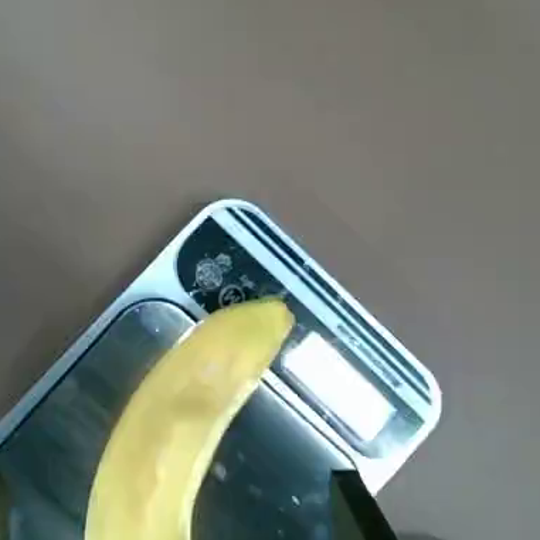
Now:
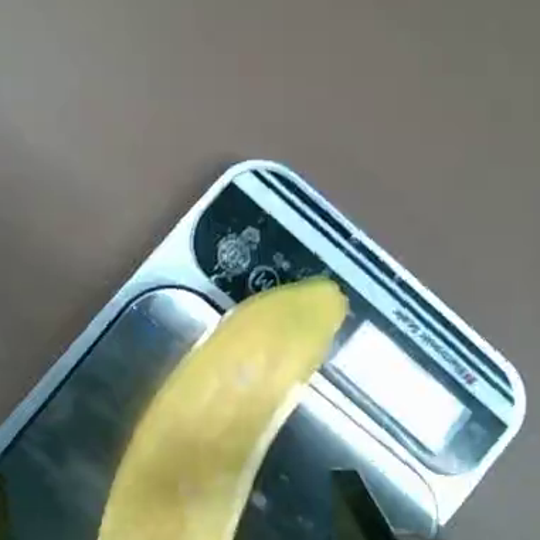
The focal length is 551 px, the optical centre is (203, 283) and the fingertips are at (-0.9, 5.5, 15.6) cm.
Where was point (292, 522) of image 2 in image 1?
[246, 489]
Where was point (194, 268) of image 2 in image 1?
[176, 285]
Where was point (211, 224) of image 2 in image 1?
[192, 250]
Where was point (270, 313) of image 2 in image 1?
[231, 324]
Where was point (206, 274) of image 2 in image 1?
[185, 289]
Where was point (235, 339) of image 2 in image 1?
[204, 343]
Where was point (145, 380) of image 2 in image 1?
[132, 373]
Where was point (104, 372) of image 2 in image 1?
[99, 365]
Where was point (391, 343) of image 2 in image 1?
[333, 351]
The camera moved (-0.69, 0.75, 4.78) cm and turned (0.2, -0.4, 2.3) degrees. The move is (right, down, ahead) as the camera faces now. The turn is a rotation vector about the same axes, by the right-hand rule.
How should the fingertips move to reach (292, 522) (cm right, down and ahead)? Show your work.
In image 1: (246, 489)
Lens distortion: small
With the camera's turn undone = (246, 489) rotated by (-0.2, 0.4, -2.3) degrees = (258, 489)
Disparity in x = 258 - 292 = -34 px
Pixels from centre = 258 - 203 = 55 px
Depth = (focal length * move right - pixels from centre * move ahead) / disparity = (551 * (-0.69) - 55 * 4.78) / (-34) = (-380.19 - 262.9) / (-34) = -643.09 / (-34) = 18.9 cm
Right of the camera = (x - centre x) * depth / focal length = (292 - 203) * 18.9 / 551 = 3.1 cm
Down from the camera = (y - centre y) * depth / focal length = (522 - 283) * 18.9 / 551 = 8.2 cm
Offset = (right, down, depth) - fingertips = (3.1, 8.2, 18.9) - (-0.9, 5.5, 15.6) = (4.0, 2.7, 3.3) cm
Between the fingers? no
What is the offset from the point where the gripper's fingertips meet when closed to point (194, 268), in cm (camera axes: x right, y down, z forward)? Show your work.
In image 1: (176, 285)
Lens distortion: small
With the camera's turn undone = (176, 285) rotated by (-0.2, 0.4, -2.3) degrees = (180, 288)
Disparity in y = 288 - 268 = 20 px
Pixels from centre = 288 - 283 = 5 px
Depth = (focal length * move down - pixels from centre * move ahead) / disparity = (551 * 0.75 - 5 * 4.78) / 20 = (413.25 - 23.9) / 20 = 389.35 / 20 = 19.5 cm
Right of the camera = (x - centre x) * depth / focal length = (194 - 203) * 19.5 / 551 = -0.3 cm
Down from the camera = (y - centre y) * depth / focal length = (268 - 283) * 19.5 / 551 = -0.5 cm
Offset = (right, down, depth) - fingertips = (-0.3, -0.5, 19.5) - (-0.9, 5.5, 15.6) = (0.6, -6.0, 3.9) cm
Between the fingers? no
